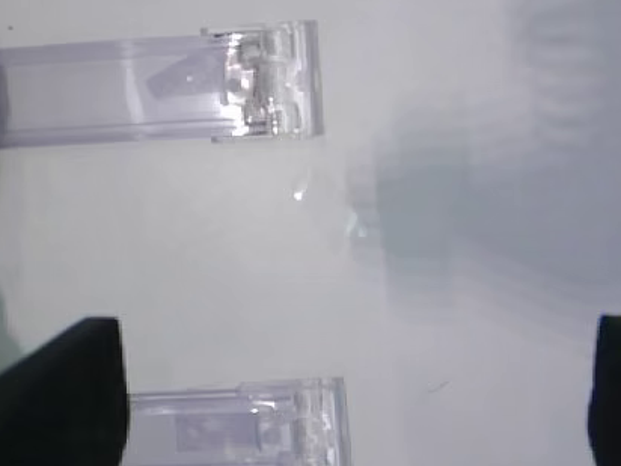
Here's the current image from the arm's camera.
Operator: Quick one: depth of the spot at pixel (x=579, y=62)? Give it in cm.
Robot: 22.8 centimetres
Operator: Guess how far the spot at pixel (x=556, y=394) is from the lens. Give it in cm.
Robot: 25.0 centimetres
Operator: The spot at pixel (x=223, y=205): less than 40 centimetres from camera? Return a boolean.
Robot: True
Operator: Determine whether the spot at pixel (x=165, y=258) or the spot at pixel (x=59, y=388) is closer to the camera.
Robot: The spot at pixel (x=59, y=388)
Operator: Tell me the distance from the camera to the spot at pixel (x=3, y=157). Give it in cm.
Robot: 26.8 centimetres
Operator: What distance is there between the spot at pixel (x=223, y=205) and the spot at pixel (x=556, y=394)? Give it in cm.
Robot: 13.2 centimetres
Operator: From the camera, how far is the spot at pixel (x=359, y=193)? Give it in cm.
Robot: 24.9 centimetres
